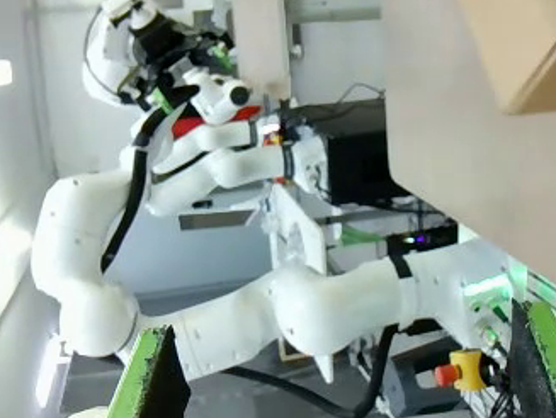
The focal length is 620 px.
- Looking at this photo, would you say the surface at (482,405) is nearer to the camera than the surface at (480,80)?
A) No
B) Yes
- A) No
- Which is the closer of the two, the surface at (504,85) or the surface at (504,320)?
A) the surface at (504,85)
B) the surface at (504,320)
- A) the surface at (504,85)
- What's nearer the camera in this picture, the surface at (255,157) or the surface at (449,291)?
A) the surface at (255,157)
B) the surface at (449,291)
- B) the surface at (449,291)
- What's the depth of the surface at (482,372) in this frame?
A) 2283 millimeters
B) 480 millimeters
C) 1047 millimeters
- C) 1047 millimeters
